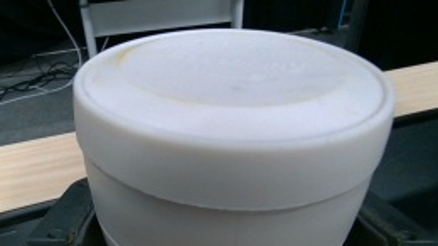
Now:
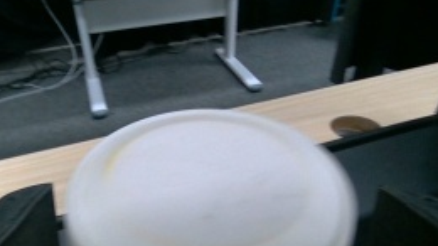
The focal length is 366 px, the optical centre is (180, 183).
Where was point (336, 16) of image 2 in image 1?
[342, 24]
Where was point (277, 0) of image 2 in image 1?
[283, 7]
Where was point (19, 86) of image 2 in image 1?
[24, 88]
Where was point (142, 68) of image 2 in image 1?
hidden
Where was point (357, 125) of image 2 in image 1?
hidden
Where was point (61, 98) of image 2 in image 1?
[66, 101]
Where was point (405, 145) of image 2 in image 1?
[420, 135]
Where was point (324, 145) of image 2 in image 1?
hidden
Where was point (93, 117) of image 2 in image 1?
hidden
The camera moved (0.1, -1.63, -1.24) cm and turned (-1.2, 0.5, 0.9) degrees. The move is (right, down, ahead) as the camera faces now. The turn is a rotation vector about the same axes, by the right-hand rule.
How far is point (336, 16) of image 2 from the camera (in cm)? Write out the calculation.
Match in image 1: (342, 24)
Lens distortion: small
Corrected for the turn = (342, 24) rotated by (1.2, -0.5, -0.9) degrees = (337, 13)
Shift in y = 13 − 16 = -3 px, too small to triangulate
Depth ≈ 246.6 cm
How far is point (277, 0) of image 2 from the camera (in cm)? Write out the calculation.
Match in image 1: (283, 7)
Lens distortion: small
Corrected for the turn = (283, 7) rotated by (1.2, -0.5, -0.9) degrees = (278, -4)
Shift in y = -4 − 0 = -4 px, too small to triangulate
Depth ≈ 229.1 cm
